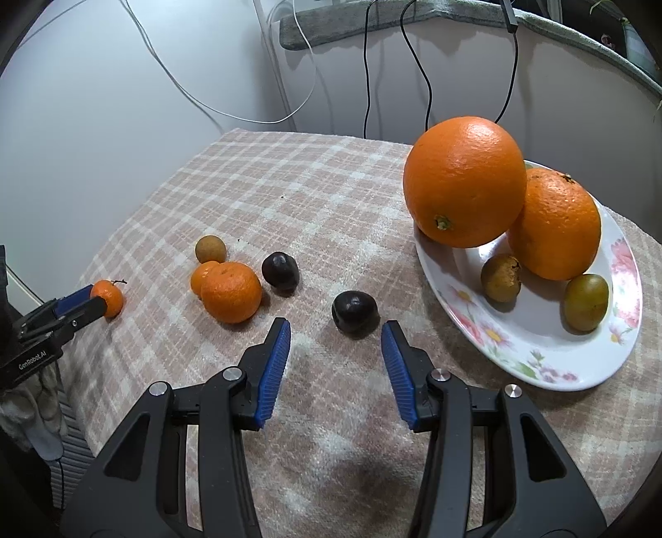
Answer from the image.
To list the mandarin at <231, 291> after the dark plum-like fruit at <355, 311> when naming things across the image from one edge to the other, which edge, left or right, do you begin at? Answer: right
Which way, right or left, is the wrong direction to pan the camera to centre the flowered white plate at <538, 372>? Answer: left
If the dark plum-like fruit at <355, 311> is handed over to where the brown round fruit at <211, 249> sits, which way does it travel in the image, right or left? Answer: left
